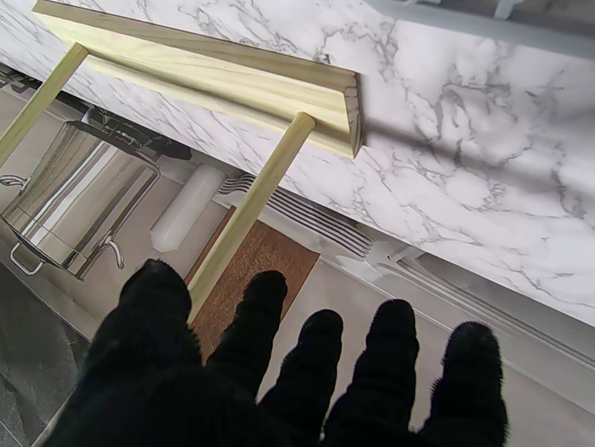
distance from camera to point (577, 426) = 16.2 in
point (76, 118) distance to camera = 26.0 in
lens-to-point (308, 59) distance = 8.3 in
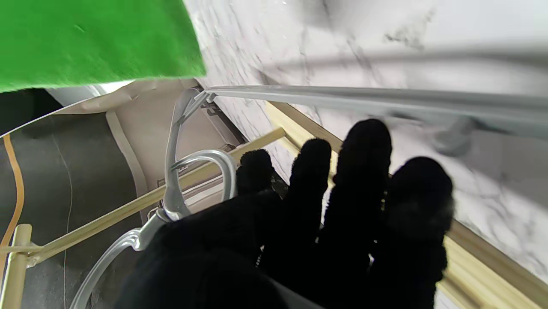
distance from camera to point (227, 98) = 23.4 in
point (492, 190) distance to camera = 5.0 in
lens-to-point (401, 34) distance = 4.9 in
